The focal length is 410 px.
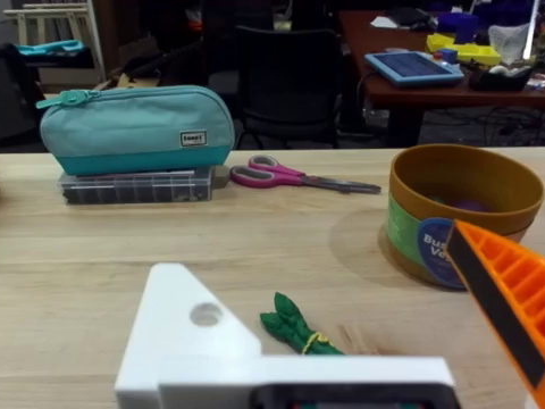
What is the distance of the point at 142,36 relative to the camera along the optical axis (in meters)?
3.52

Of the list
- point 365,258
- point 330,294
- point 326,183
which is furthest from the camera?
point 326,183

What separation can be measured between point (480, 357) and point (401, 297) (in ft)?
0.27

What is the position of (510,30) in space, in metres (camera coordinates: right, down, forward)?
(0.836, -0.613, 1.493)

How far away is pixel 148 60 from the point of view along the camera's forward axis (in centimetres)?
309.2

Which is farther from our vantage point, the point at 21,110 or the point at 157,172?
the point at 21,110

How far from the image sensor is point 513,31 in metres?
1.48

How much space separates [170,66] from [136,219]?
2.84 m

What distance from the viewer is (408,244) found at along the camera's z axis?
409 mm

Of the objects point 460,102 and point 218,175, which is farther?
point 460,102

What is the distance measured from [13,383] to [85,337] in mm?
61

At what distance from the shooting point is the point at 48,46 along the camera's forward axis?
2.83 m

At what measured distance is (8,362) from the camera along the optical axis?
33.4 centimetres

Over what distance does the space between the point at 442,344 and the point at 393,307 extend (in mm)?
52

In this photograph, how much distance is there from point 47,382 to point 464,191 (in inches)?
17.81

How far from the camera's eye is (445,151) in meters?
0.47

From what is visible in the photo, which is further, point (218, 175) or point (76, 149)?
point (218, 175)

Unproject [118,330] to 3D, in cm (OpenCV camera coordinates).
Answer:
(-13.8, 11.2, 36.5)

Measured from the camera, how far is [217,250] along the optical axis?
1.512 feet

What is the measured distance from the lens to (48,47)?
2.83m

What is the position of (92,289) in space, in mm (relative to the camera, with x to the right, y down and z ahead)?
(-180, 84, 406)

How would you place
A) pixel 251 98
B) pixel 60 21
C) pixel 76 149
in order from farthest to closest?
pixel 60 21 → pixel 251 98 → pixel 76 149

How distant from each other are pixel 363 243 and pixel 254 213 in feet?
0.46
